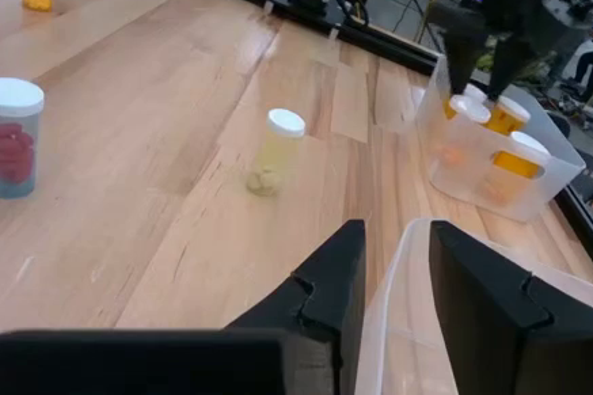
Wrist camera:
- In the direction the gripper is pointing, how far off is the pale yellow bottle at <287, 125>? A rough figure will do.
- 8 inches
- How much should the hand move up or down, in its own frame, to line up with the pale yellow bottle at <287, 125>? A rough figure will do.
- down 1 inch
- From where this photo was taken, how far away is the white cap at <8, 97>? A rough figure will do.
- 8 inches
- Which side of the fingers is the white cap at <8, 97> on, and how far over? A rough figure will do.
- left 7 inches
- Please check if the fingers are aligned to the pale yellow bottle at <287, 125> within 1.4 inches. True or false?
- false
